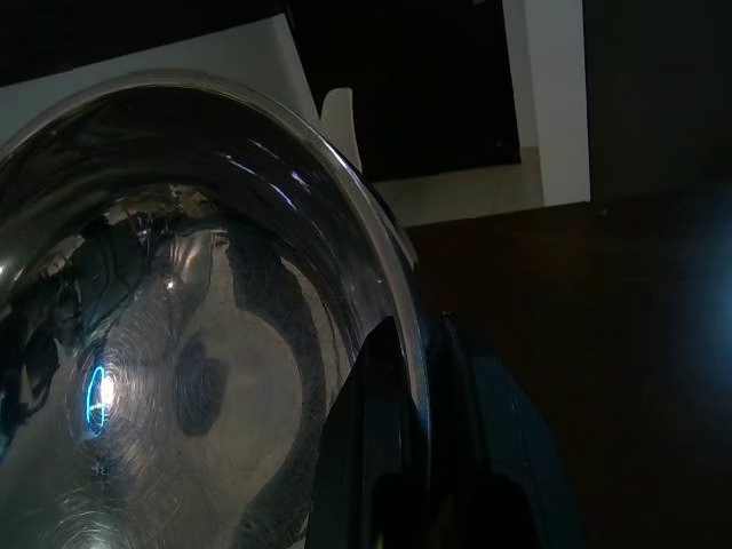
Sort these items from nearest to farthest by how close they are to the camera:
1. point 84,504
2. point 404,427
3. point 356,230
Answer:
point 404,427 < point 356,230 < point 84,504

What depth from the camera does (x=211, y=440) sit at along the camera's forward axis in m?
0.130

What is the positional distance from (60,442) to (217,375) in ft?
0.188

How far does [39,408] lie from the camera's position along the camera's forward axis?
146mm

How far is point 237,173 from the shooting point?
12.7 cm

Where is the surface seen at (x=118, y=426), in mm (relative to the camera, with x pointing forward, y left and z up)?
(141, 75, -47)

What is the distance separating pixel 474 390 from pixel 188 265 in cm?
10.4

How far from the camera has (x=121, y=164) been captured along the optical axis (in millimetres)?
137

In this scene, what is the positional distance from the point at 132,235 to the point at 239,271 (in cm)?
4.1

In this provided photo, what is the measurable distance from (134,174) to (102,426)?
0.077m

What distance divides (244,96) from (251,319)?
0.207ft

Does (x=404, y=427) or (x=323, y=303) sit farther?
(x=323, y=303)

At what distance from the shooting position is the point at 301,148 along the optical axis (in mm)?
98

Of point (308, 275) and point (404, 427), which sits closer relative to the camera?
point (404, 427)

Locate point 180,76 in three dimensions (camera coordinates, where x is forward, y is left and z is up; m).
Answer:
(0.107, 0.043, 0.045)

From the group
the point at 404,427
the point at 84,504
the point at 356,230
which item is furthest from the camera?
the point at 84,504

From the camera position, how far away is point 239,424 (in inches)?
5.05

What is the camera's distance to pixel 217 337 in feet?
0.450

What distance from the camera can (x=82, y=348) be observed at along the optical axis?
14.9cm

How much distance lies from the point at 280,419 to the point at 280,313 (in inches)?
1.12

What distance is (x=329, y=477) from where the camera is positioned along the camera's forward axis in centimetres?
6.7

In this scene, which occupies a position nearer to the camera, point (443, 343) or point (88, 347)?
point (443, 343)

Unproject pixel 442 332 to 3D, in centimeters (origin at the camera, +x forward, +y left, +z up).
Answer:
(8.3, -1.4, -1.1)
